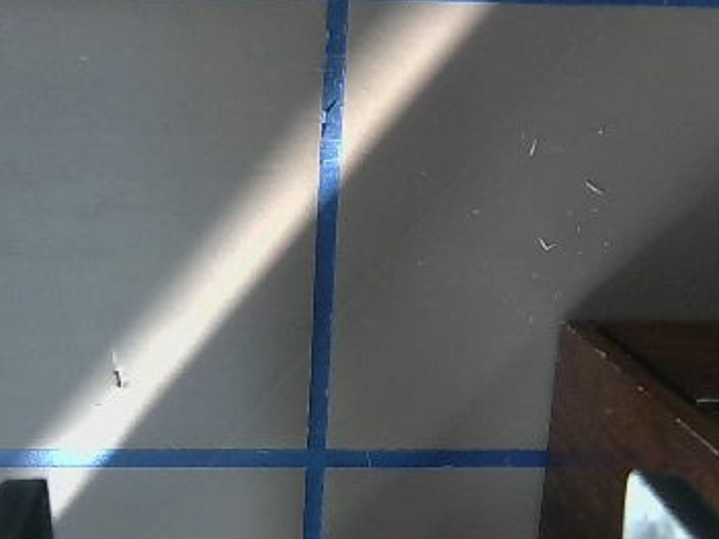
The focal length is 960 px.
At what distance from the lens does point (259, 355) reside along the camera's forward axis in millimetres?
477

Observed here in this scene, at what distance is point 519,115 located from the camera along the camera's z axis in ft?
1.507

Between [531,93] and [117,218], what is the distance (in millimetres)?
204

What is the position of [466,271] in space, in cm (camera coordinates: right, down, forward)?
(5.2, 0.1, 47.8)

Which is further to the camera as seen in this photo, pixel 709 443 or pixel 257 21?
pixel 257 21

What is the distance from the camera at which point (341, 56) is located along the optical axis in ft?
1.443

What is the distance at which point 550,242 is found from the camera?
18.89 inches

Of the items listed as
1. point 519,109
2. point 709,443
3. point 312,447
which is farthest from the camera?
point 312,447

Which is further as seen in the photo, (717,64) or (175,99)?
(717,64)

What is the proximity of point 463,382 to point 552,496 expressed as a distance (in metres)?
0.077

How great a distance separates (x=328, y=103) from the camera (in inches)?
17.54

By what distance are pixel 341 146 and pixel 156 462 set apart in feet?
0.612

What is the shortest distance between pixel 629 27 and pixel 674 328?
0.476 ft

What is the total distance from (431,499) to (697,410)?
17.1 cm

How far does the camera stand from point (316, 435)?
1.618 ft

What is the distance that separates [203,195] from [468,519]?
0.734 ft

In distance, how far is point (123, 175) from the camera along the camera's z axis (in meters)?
0.442

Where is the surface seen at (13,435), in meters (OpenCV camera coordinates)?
(-0.174, 0.084, 0.471)

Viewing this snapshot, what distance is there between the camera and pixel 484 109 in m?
0.457

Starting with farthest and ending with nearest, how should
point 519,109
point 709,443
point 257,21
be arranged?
1. point 519,109
2. point 257,21
3. point 709,443

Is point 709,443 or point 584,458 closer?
point 709,443

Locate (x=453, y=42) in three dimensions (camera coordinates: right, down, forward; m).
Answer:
(0.043, -0.105, 0.445)

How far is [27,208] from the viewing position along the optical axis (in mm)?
440
